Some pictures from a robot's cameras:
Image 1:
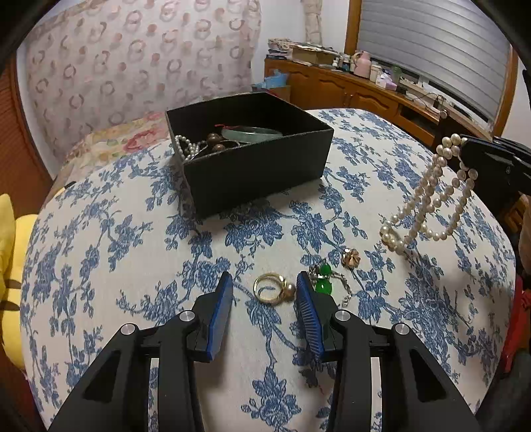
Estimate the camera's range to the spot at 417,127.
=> 864 mm
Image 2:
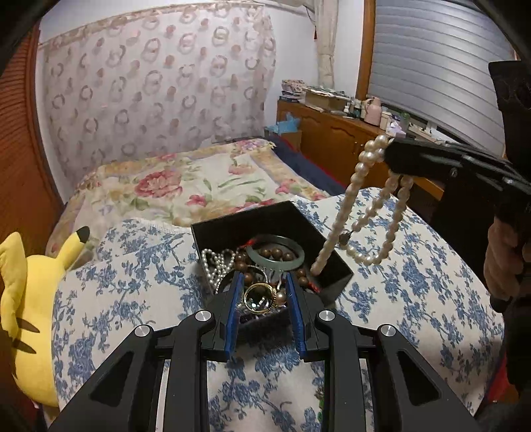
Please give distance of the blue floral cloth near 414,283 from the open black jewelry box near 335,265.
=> 158 mm
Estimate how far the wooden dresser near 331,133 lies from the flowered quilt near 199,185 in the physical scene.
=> 1195 mm
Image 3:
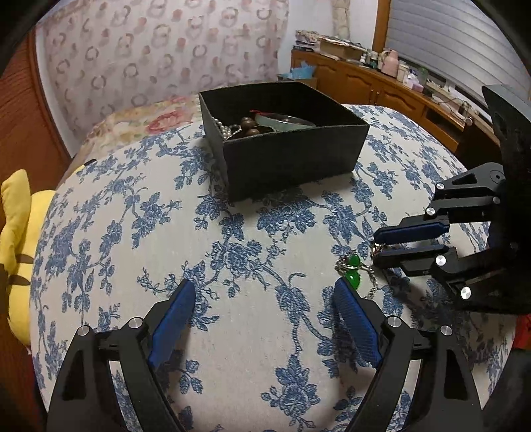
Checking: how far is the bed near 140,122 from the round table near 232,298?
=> 1185 mm
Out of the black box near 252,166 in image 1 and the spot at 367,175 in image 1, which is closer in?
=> The black box near 252,166 in image 1
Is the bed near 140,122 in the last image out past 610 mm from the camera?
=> Yes
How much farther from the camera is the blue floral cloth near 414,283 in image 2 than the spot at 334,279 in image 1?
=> 102 mm
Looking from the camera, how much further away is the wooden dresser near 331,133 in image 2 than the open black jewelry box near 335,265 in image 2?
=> 1299 mm
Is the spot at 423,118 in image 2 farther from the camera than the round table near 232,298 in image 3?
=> Yes
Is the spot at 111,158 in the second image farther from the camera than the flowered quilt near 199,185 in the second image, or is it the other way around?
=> The spot at 111,158 in the second image
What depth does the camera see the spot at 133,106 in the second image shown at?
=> 1290 mm
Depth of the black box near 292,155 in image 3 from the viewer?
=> 143 mm
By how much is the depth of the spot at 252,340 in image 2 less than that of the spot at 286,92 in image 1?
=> 1415 mm
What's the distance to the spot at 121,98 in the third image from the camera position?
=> 1238 mm
